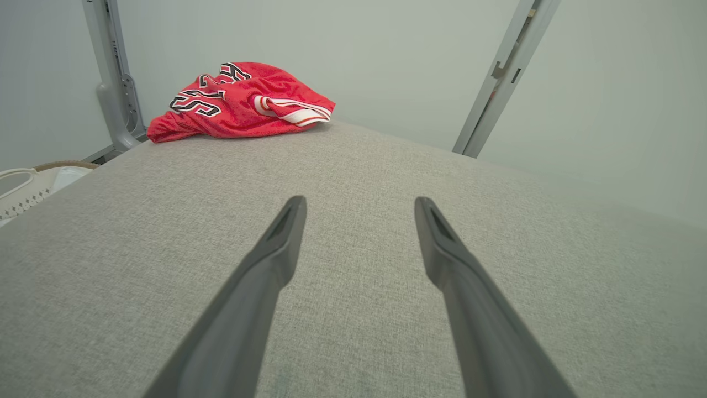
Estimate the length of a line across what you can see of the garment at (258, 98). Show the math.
True size ≈ 21.0 cm
Edges: (170, 103), (322, 95)
Size in pixels = √((322 − 170)² + (103 − 95)²) = 152 px
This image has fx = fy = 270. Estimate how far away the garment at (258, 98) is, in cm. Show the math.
Distance from the camera = focal length × true size ÷ size in pixels = 270 × 21.0 ÷ 152 = 37.3 cm
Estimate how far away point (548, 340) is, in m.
0.202
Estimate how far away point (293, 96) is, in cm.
41.5
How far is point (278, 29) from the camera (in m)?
0.658
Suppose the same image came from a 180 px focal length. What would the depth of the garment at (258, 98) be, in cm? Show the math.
Distance from the camera = focal length × true size ÷ size in pixels = 180 × 21.0 ÷ 152 = 24.9 cm
